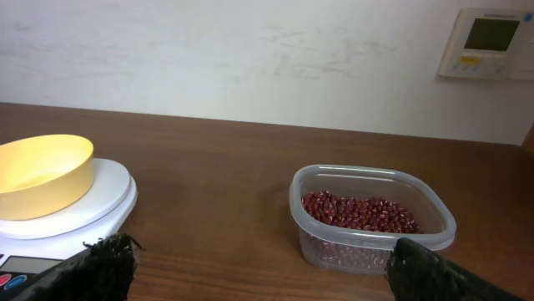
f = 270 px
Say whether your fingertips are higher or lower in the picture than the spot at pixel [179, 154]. lower
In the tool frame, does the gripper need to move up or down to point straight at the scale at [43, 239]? down
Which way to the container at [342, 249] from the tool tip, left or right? right
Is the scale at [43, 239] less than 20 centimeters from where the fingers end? no
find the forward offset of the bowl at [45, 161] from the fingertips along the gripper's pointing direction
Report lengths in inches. 9.0
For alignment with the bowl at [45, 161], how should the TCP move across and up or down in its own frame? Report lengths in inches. left: 11.0, down: 3.3
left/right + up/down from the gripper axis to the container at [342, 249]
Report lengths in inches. right: 3.0, down: 5.0
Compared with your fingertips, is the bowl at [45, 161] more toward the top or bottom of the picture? top
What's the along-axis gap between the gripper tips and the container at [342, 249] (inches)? 5.1
